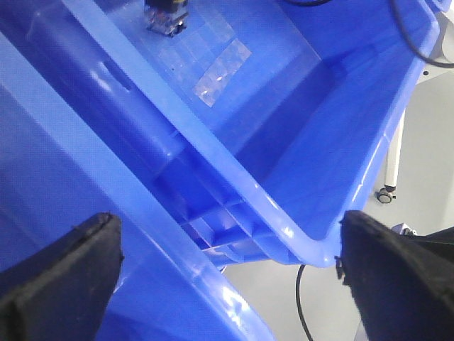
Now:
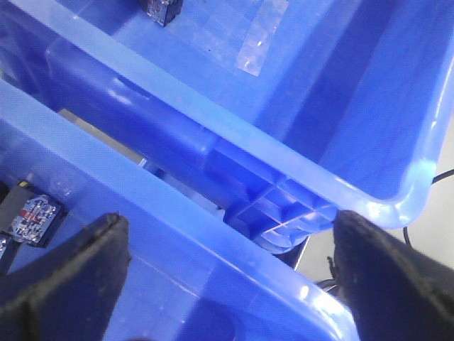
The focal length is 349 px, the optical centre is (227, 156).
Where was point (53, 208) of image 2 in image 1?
out of view
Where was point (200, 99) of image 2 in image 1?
[182, 106]
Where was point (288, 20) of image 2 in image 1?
[247, 68]
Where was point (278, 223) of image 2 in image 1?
[208, 246]
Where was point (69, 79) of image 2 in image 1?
[48, 46]
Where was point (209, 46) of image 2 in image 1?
[173, 65]
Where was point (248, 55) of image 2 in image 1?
[206, 86]
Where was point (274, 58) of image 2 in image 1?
[228, 96]
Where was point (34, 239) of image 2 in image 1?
out of view
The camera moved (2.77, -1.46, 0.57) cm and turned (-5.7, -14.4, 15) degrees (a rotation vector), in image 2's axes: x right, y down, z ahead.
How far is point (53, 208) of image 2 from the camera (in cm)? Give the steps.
Match in image 1: out of view, so can't triangulate
Depth by eye ≈ 26.5 cm
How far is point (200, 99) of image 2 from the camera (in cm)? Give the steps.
Match in image 1: (182, 106)
Lens distortion: small
With the camera's turn undone = (182, 106) rotated by (5.7, 14.4, -15) degrees = (253, 73)
Parallax in x = 253 - 200 = 53 px
Pixels from centre = 253 - 227 = 26 px
Depth = (focal length × move right - pixels from centre × move ahead) / parallax = (349 × 2.77 - 26 × 0.57) / 53 = (966.73 - 14.82) / 53 = 951.91 / 53 = 18.0 cm
